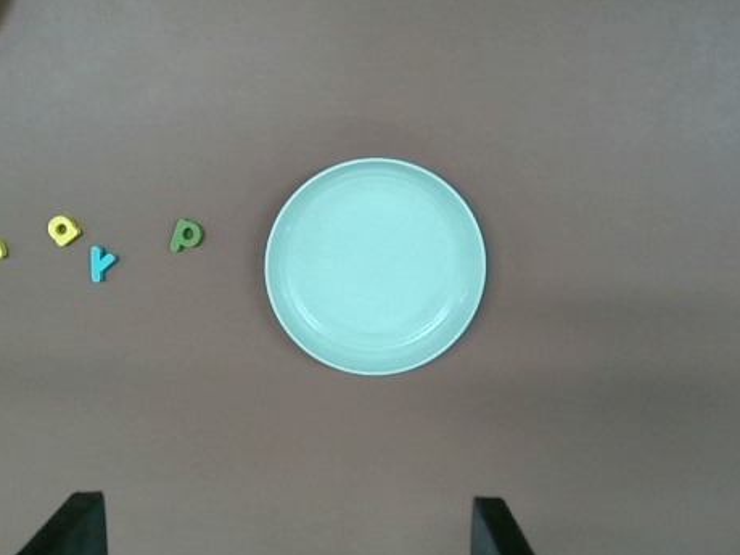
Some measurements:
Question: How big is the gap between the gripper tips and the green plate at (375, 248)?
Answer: About 42.7 cm

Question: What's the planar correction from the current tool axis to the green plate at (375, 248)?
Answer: Right: 5.2 cm; up: 4.4 cm

